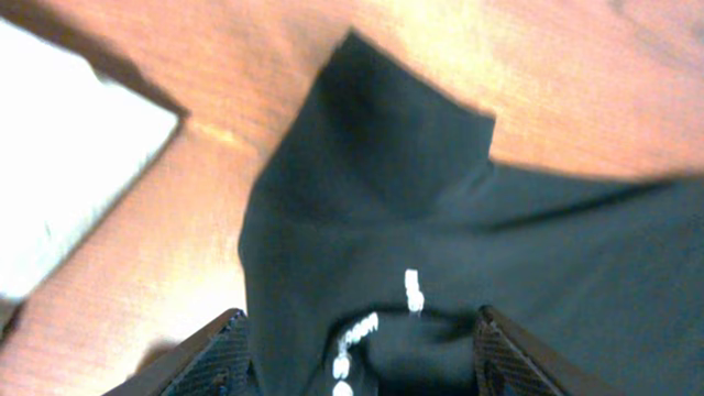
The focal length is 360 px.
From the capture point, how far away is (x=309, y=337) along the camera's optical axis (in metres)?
0.241

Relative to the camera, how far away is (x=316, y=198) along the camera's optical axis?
25.9cm

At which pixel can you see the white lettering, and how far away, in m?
[413, 290], 0.259 m

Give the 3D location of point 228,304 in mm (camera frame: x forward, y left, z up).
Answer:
(235, 83, -69)

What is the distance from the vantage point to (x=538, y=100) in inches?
12.35

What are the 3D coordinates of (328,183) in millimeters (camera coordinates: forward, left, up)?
(263, 19, 12)

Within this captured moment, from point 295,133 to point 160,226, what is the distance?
0.112 m

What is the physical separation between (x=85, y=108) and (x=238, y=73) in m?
0.100

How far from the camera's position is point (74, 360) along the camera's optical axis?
21.3 centimetres

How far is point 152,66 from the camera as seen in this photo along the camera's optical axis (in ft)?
0.834

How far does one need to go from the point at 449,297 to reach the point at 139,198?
227 mm

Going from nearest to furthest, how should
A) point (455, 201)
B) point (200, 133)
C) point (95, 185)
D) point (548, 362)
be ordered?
point (548, 362)
point (95, 185)
point (200, 133)
point (455, 201)

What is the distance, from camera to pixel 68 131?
0.209 m

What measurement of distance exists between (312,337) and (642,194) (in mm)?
311

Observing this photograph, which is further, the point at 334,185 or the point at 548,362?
the point at 334,185

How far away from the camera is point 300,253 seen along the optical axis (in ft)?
0.820

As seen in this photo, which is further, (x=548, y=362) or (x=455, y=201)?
(x=455, y=201)

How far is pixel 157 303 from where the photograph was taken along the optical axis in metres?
0.227
